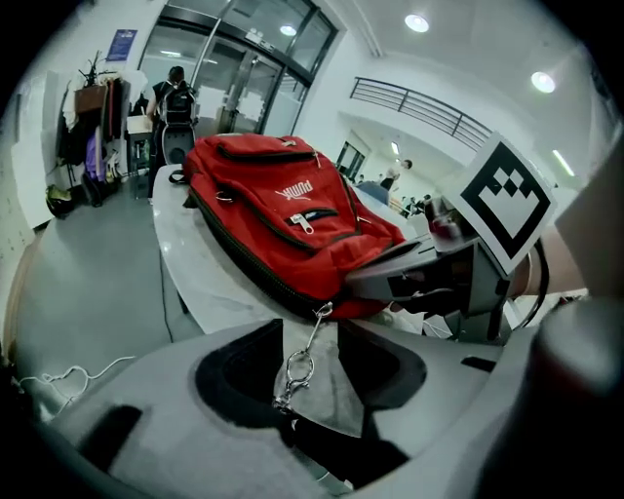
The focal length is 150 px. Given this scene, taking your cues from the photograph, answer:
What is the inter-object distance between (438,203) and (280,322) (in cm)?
16.9

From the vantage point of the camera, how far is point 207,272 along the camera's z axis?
121 mm

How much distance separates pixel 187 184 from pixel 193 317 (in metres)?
0.266

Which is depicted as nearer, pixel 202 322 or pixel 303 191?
pixel 202 322

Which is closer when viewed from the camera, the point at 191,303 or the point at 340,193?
the point at 191,303

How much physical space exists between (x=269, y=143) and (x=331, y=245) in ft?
0.735

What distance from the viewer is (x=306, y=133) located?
3.243 metres

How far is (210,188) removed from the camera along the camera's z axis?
0.176m

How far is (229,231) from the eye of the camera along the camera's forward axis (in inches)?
5.62

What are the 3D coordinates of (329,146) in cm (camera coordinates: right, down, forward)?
(56.9, -324.1, 413.5)

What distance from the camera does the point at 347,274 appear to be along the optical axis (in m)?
0.165

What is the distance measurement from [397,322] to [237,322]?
0.187 m

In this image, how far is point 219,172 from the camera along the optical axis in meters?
0.190

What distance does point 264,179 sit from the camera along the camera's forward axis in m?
0.234

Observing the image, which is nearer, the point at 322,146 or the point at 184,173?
the point at 184,173

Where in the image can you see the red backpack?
(284, 214)

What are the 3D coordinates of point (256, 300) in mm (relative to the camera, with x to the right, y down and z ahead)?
(-48, 47, 122)

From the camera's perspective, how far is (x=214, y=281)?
118 millimetres
